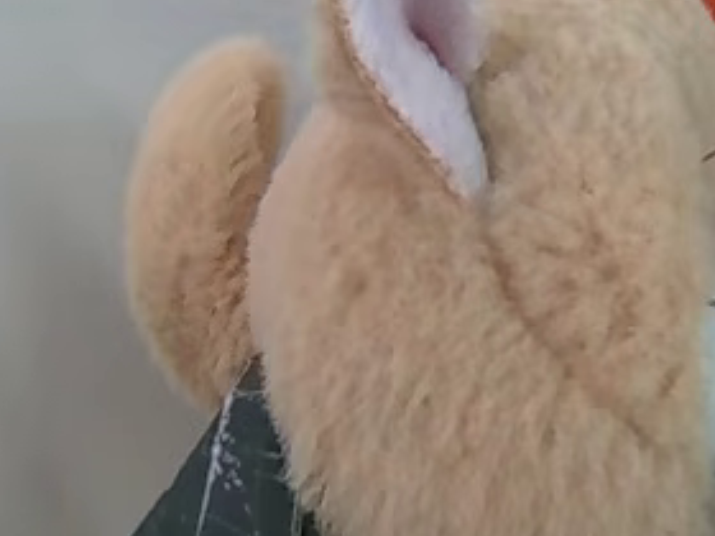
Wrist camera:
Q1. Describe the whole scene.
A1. A fuzzy tan plush fills most of the view, with a fold of white and pinkish lining near the top. A dark, scratched surface shows at the bottom left, and the background on the left is plain grey. A bit of red peeks in at the top right corner.

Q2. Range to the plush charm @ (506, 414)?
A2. 0.066 meters.

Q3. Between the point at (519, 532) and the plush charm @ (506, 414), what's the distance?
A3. 0.008 meters.

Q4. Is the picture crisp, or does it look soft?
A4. It looks rather soft, with fine details somewhat blurred.

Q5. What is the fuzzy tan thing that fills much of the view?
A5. A plush toy

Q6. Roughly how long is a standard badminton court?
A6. A standard badminton court is about 13.4 metres long.

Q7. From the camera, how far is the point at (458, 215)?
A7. 0.071 meters.

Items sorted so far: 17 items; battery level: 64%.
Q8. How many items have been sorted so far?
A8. 17 items

